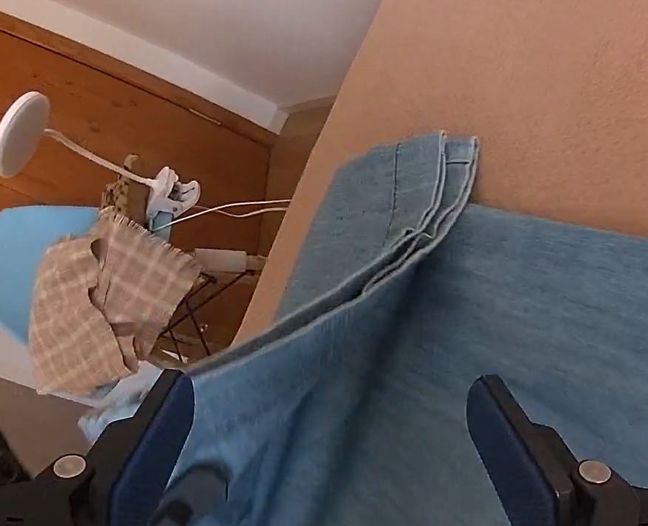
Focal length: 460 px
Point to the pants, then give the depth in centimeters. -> (x=617, y=348), 13.2cm
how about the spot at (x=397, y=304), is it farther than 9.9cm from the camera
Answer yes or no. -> yes
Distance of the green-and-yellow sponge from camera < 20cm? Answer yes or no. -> I don't see any green-and-yellow sponge in this image.
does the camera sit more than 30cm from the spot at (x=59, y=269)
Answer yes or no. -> yes
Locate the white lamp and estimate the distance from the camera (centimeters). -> (x=20, y=133), 40.0cm
